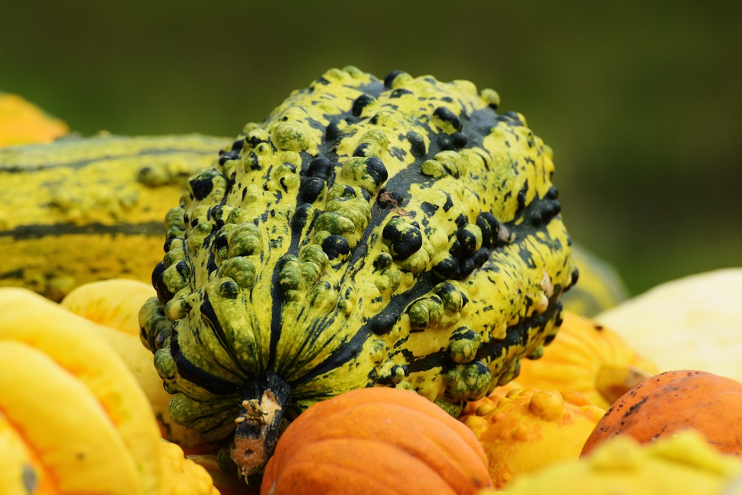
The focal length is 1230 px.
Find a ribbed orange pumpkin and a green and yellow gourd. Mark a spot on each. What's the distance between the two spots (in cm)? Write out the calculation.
Ribbed orange pumpkin: pixel (376, 450), depth ≈ 30.3 cm
Green and yellow gourd: pixel (356, 257), depth ≈ 35.4 cm
Difference in the image plane ≈ 4.7 cm
Depth difference = 35.4 - 30.3 = 5.1 cm
Distance = √(difference in the image plane² + depth difference²) = √(4.7² + 5.1²) = 6.9 cm
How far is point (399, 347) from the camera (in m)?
0.35
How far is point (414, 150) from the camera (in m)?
0.39
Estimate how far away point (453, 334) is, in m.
0.36
